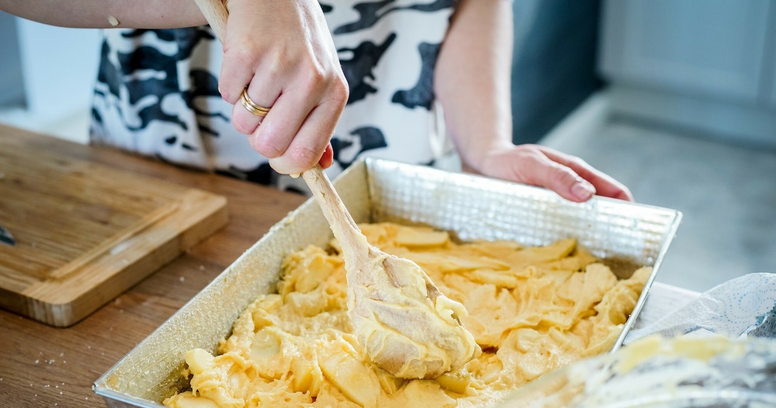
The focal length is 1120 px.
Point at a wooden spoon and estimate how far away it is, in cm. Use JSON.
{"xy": [393, 301], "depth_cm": 87.4}
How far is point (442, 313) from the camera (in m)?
0.869
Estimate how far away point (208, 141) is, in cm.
121.4
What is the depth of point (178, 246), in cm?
103.0
